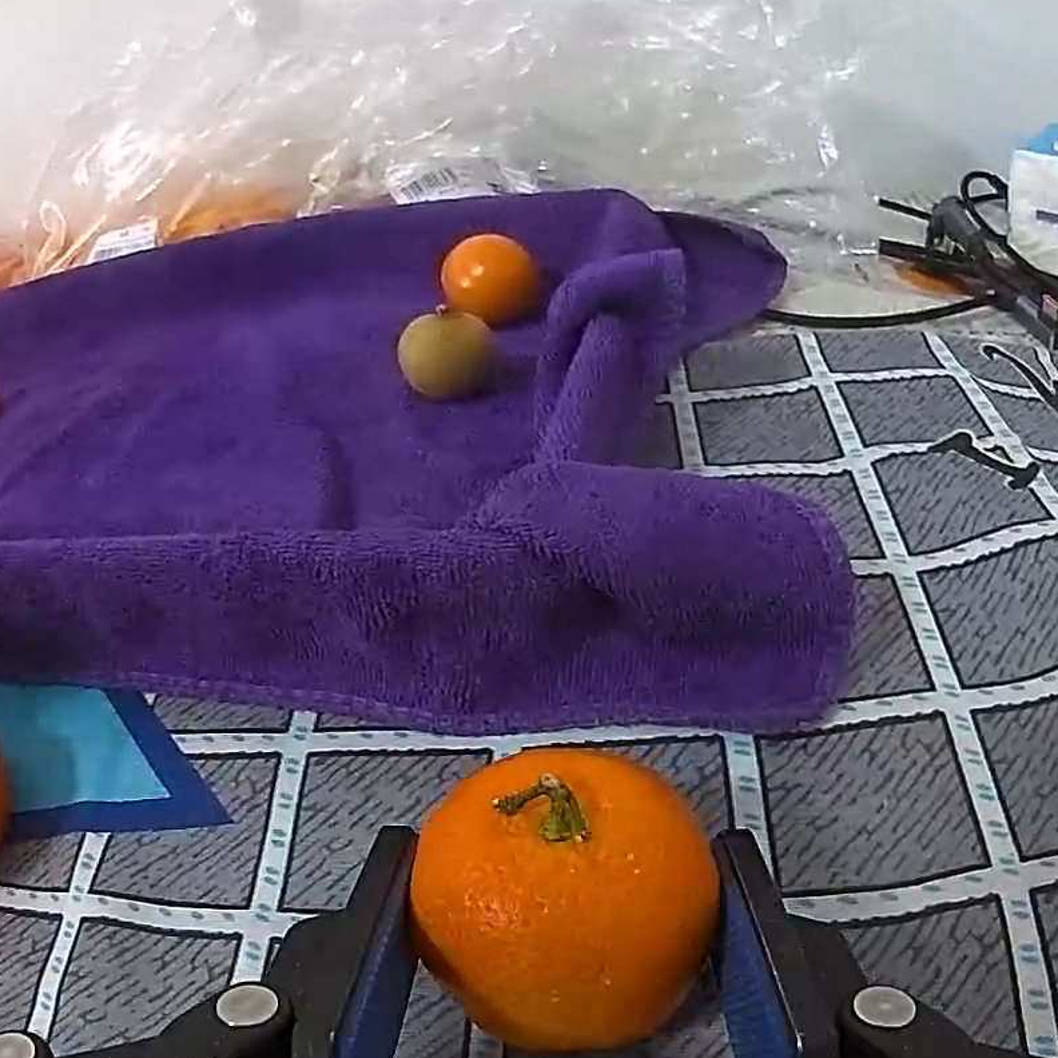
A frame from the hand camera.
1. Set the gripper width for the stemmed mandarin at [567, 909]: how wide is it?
3.9 cm
